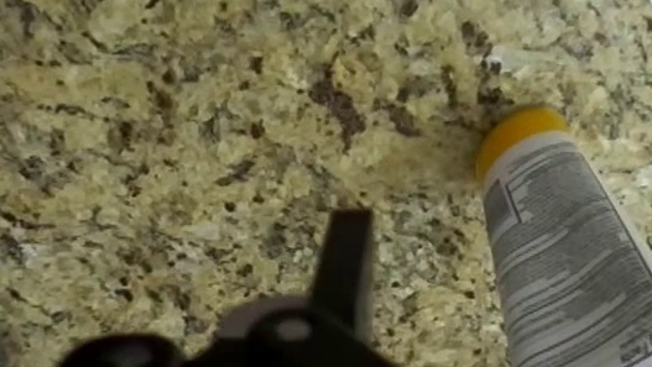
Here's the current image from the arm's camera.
### The point at column 358, row 220 from the tube at column 579, row 272, distance? [millimeters] Answer in a sentence.
I get 143 millimetres.

### Seen from the camera, which is farther off, the point at column 397, row 220 or the tube at column 579, row 272? Answer in a sentence.
That would be the point at column 397, row 220.

### Report the depth value at the point at column 358, row 220. [millimeters] Tell me briefly.
Around 153 millimetres.

### distance from the point at column 209, row 219 to the point at column 651, row 331? [millimeters] Answer in a sentence.
The distance is about 211 millimetres.

### The point at column 85, row 211 is how far from the point at column 259, row 241? [millimeters] Tell me briefly.
Straight line: 72 millimetres.

